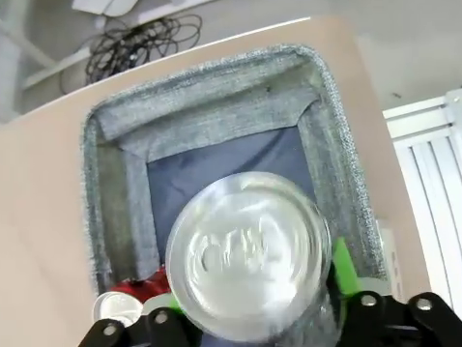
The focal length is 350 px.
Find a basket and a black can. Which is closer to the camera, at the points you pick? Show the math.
Basket: at (104, 176), depth ≈ 30.5 cm
Black can: at (248, 257), depth ≈ 10.3 cm
Depths: 10.3 < 30.5
Answer: black can
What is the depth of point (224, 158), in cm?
34.4
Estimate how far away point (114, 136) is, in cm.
32.3
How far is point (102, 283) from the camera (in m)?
0.26
